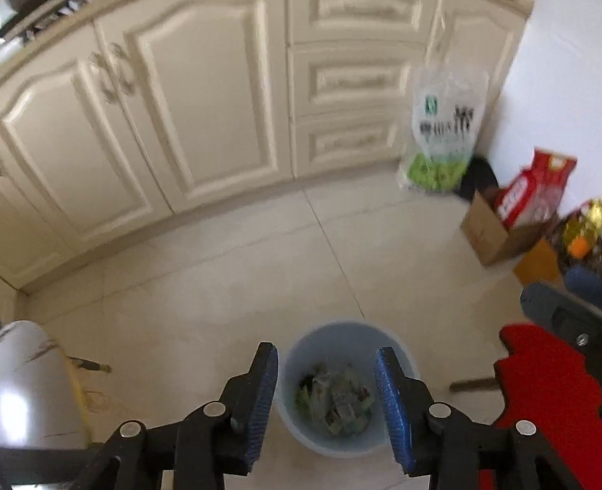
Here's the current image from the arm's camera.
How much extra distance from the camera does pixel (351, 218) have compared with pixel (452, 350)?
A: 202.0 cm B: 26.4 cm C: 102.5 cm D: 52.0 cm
B
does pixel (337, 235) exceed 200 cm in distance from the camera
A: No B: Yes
A
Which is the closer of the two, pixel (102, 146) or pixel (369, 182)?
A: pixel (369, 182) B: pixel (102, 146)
B
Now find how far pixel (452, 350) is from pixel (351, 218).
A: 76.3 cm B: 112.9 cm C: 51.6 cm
C
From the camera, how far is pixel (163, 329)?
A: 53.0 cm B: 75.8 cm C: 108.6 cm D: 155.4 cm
B
